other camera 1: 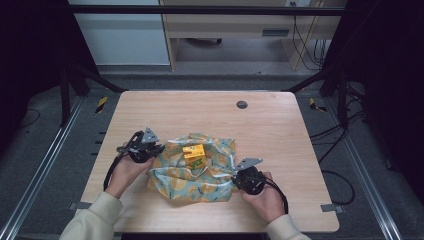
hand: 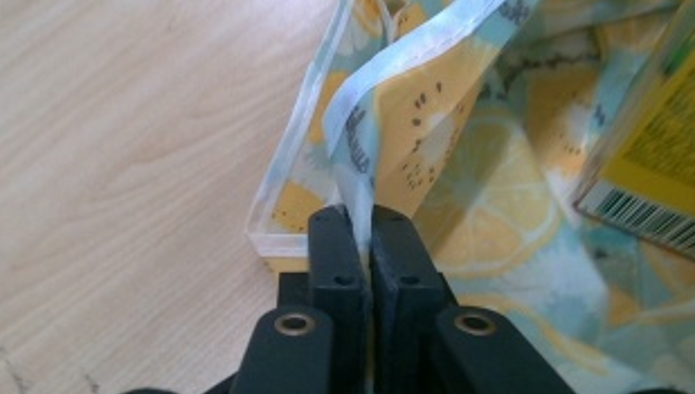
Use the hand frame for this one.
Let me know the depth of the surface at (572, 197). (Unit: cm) roughly 17.2 cm
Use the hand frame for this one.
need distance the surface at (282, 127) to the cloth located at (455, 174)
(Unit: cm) roughly 7.1 cm
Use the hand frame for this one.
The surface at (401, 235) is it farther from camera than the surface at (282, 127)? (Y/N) N
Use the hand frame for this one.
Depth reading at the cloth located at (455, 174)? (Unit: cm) roughly 17.9 cm
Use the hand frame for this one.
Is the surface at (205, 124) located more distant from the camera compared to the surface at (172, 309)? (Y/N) Y
